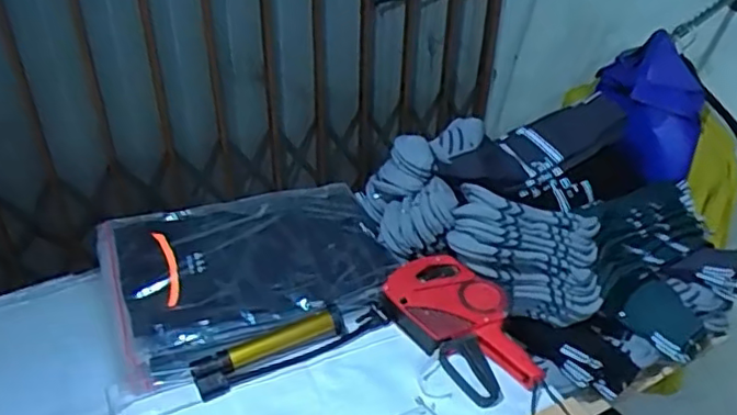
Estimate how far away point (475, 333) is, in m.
0.832
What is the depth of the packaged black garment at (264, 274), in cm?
94.6
